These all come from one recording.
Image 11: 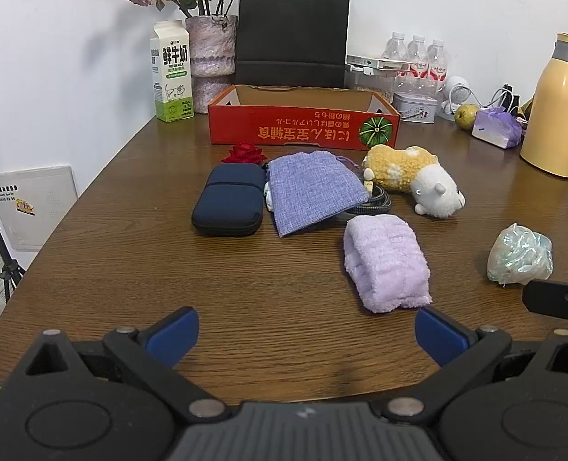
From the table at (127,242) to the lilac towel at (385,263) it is 25.7 cm.
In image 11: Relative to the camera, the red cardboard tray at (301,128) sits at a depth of 55.0 cm.
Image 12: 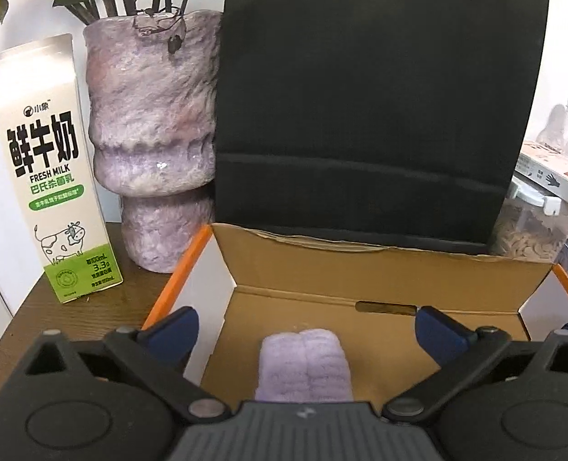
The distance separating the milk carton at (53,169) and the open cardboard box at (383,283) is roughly 29.1 cm.
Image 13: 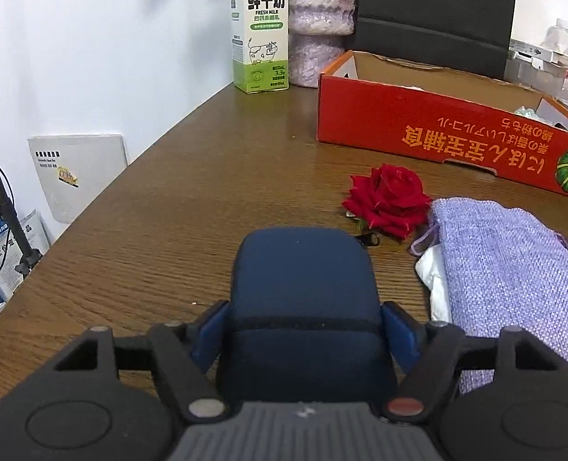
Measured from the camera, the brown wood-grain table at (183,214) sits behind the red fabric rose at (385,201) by 3.3 cm.
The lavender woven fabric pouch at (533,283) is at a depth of 13.6 cm.
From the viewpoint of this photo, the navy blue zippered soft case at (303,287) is 14.3 cm away.
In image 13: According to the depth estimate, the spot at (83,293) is 17.8 cm from the camera.
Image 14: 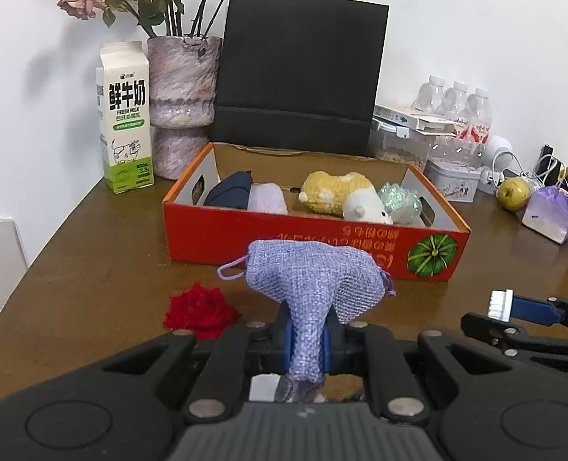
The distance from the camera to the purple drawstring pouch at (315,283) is 14.3 cm.
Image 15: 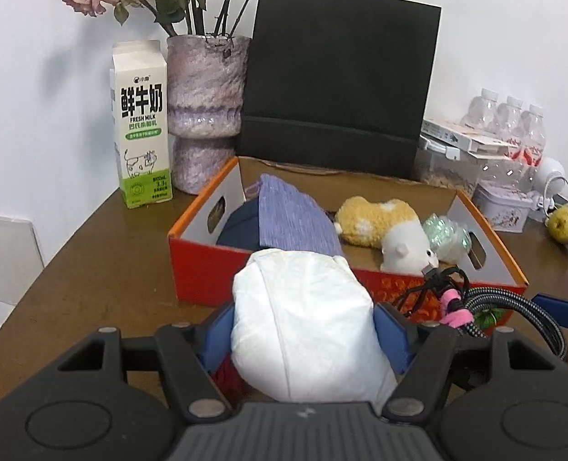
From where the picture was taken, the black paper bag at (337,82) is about 42.7 cm away.
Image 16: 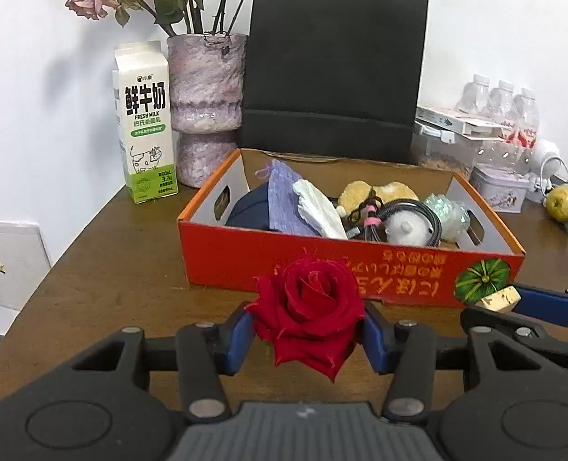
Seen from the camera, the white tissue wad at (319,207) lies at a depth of 35.8 cm.
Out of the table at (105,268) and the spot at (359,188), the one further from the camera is the spot at (359,188).
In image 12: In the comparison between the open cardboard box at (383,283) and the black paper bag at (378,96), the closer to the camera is the black paper bag.
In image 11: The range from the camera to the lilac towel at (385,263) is 25.1 cm.
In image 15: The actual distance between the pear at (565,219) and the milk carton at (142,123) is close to 70.1 cm.
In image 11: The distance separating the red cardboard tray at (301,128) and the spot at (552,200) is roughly 46.1 cm.
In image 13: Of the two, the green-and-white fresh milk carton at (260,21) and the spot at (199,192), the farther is the green-and-white fresh milk carton at (260,21).
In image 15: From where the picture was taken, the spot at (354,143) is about 46.4 cm away.
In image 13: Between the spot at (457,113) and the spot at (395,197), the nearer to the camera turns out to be the spot at (395,197).
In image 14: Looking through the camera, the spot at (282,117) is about 52.1 cm away.
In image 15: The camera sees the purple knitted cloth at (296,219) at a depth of 36.2 cm.
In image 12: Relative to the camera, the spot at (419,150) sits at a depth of 24.9 cm.
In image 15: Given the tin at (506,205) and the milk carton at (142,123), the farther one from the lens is the tin.
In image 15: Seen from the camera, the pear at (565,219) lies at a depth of 44.9 cm.
